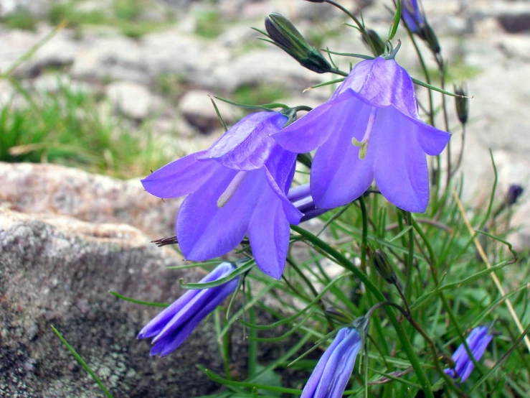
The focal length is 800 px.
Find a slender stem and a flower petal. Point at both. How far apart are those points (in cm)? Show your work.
Slender stem: pixel (381, 298), depth: about 12.2 cm
Flower petal: pixel (342, 161), depth: about 11.9 cm
Offset in the image plane: about 2.2 cm
Depth offset = 12.2 - 11.9 = 0.3 cm
Total distance = sqrt(offset in the image plane^2 + depth offset^2) = sqrt(2.2^2 + 0.3^2) = 2.2 cm
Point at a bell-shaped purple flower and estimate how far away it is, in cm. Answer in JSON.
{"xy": [368, 139], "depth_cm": 11.9}
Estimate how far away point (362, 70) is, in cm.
11.7
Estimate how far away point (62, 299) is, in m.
0.136
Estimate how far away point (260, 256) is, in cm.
11.6
